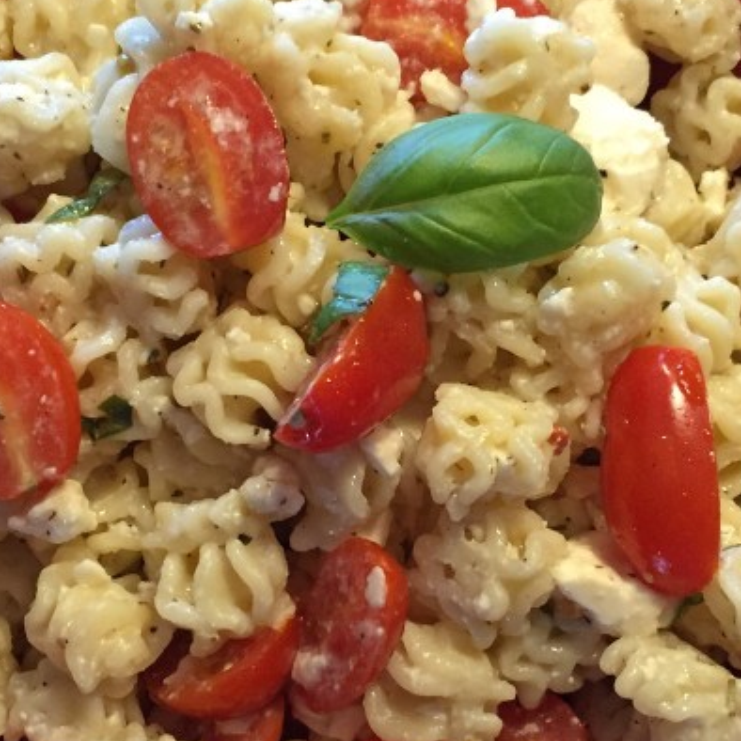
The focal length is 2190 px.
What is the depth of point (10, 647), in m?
0.294
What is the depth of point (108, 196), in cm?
28.8
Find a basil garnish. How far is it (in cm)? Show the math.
Pixel: (472, 194)
Opposite edges: (328, 215), (602, 181)
Span in the image = √((602 − 328)² + (215 − 181)²) = 276 px
Real span ≈ 3.4 cm
Depth = focal length × real span / span in the image = 2190 × 3.4 / 276 = 27.0 cm
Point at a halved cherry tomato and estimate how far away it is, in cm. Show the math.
Pixel: (661, 471)
Opposite edges: (649, 345), (674, 595)
Span in the image = √((674 − 649)² + (595 − 345)²) = 251 px
Real span ≈ 3.2 cm
Depth = focal length × real span / span in the image = 2190 × 3.2 / 251 = 27.9 cm
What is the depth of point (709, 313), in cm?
28.3
